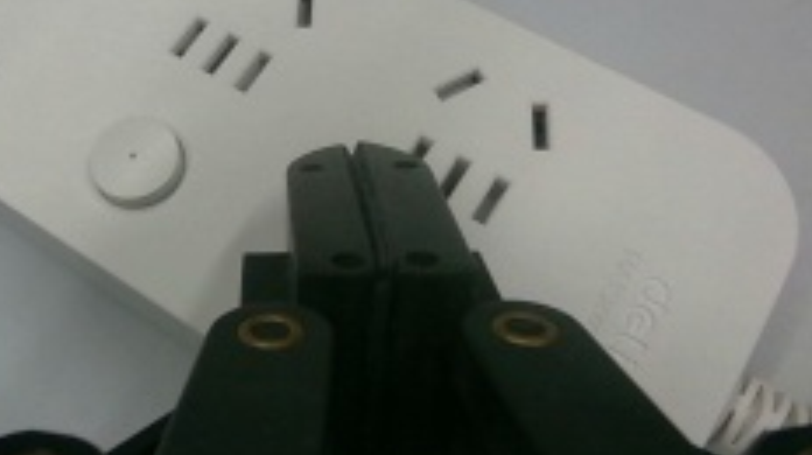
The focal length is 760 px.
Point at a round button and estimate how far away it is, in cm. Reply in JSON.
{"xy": [138, 166], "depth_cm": 11.6}
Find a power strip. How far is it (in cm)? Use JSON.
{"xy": [113, 36], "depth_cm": 12.5}
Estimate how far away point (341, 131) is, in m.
0.116
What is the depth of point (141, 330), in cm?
14.1
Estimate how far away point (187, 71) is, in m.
0.122
